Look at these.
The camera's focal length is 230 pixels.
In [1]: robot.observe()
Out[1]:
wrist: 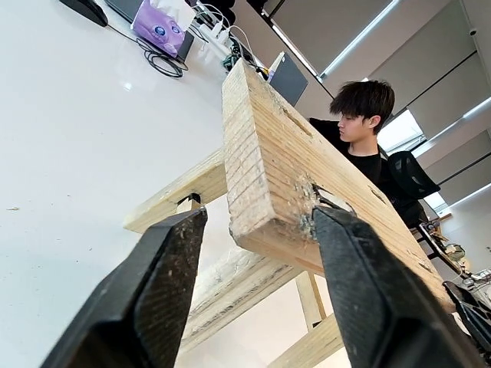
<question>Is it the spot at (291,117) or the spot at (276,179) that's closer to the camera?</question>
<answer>The spot at (276,179)</answer>
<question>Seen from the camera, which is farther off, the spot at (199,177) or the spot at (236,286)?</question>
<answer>The spot at (199,177)</answer>
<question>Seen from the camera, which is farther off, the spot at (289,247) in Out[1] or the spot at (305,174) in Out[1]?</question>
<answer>The spot at (305,174) in Out[1]</answer>
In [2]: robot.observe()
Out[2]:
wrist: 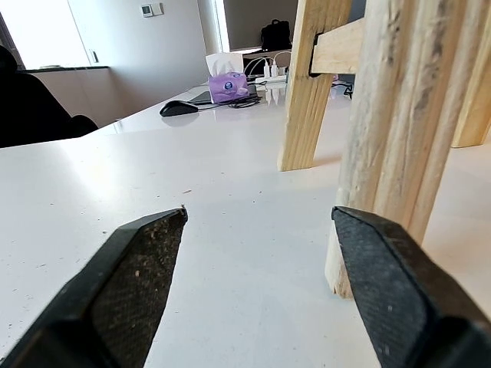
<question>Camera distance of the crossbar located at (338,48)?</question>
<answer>0.161 m</answer>
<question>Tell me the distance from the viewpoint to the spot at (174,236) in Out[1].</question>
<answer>0.072 m</answer>
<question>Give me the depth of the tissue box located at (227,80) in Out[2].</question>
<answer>0.724 m</answer>
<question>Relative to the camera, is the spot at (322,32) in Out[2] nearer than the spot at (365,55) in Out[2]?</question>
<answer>No</answer>
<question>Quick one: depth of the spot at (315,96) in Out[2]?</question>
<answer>0.233 m</answer>
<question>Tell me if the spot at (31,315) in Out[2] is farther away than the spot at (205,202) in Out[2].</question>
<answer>No</answer>
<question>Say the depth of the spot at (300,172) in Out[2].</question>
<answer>0.289 m</answer>
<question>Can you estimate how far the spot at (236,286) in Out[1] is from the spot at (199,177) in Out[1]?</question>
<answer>0.072 m</answer>
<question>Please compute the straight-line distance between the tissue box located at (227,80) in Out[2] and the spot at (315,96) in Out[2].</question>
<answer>0.574 m</answer>
